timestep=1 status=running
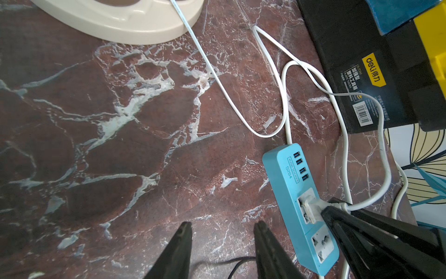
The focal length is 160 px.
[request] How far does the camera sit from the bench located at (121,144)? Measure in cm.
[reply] The z-distance from the camera to the bench located at (121,144) is 16.0 cm.
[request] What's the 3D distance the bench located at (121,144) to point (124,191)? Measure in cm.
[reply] Point (124,191) lies at a distance from the bench located at (121,144) of about 4.4 cm.
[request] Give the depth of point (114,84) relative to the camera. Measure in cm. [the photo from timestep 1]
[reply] Point (114,84) sits 16.7 cm from the camera.
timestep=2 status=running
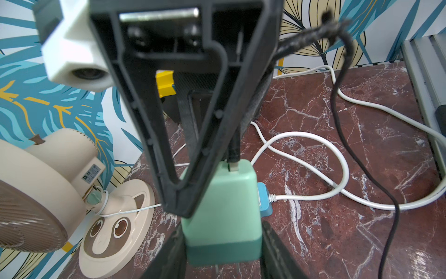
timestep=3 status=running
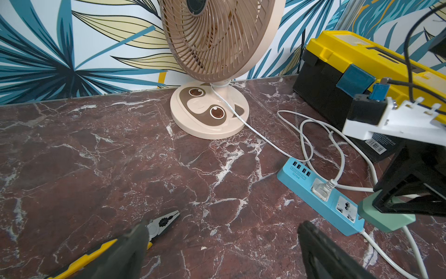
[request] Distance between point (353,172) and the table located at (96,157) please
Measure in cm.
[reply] The table located at (96,157) lies at a distance from point (353,172) of about 58.0 cm.
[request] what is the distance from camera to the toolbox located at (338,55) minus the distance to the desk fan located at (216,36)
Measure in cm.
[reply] With the desk fan located at (216,36) set to zero depth, the toolbox located at (338,55) sits at 16.0 cm.
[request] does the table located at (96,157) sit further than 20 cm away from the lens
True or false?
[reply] True
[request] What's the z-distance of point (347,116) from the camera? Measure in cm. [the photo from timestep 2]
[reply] In camera coordinates, point (347,116) has a depth of 33.5 cm.
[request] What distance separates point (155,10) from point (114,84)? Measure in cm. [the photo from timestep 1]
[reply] distance from point (155,10) to point (114,84) is roughly 9.1 cm
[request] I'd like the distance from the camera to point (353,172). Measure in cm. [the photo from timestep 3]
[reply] The distance from the camera to point (353,172) comes out to 38.3 cm.
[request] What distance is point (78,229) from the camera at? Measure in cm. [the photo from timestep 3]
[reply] Point (78,229) appears at a camera distance of 23.7 cm.
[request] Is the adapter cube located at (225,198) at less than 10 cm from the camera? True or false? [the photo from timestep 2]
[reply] True
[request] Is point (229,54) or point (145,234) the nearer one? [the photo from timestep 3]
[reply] Between point (145,234) and point (229,54), the nearer to the camera turns out to be point (145,234).
